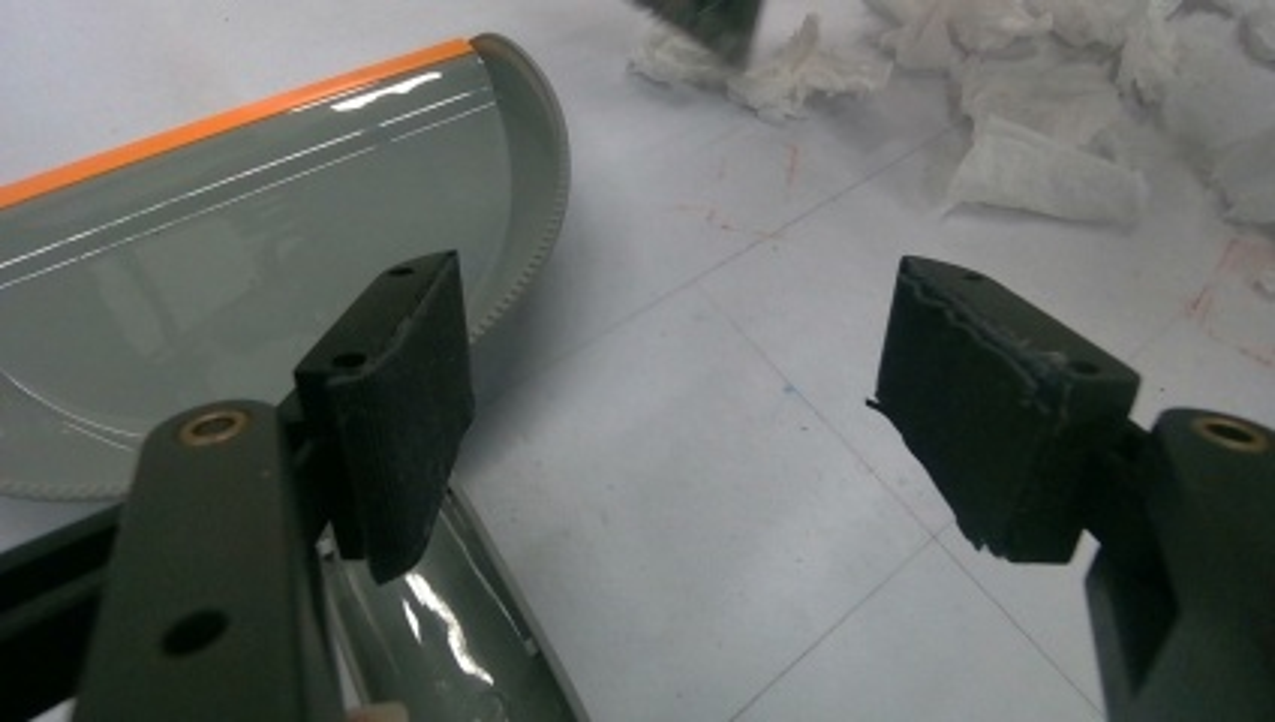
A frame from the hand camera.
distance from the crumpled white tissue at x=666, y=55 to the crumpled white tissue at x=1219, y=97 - 8.2 inches
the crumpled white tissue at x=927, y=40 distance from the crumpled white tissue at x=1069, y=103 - 2.2 inches
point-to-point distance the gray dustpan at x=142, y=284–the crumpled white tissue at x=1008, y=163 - 10.5 inches
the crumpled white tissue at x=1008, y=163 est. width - 0.9 inches
